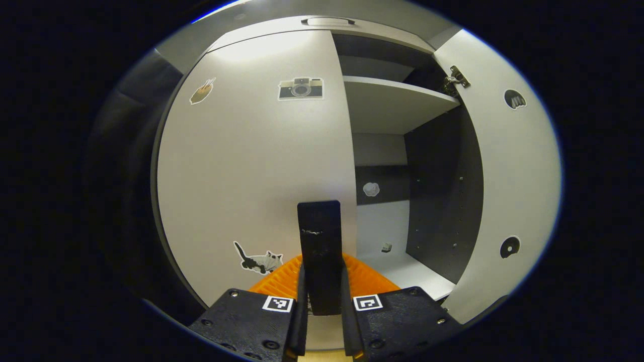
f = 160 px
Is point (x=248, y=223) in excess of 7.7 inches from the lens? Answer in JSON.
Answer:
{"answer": false}
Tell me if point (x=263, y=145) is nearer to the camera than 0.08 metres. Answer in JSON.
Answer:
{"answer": false}
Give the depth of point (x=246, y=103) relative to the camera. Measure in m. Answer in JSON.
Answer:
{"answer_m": 0.132}
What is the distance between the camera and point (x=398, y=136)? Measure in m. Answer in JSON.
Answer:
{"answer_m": 0.430}
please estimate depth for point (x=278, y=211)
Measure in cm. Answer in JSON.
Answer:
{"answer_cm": 13.3}
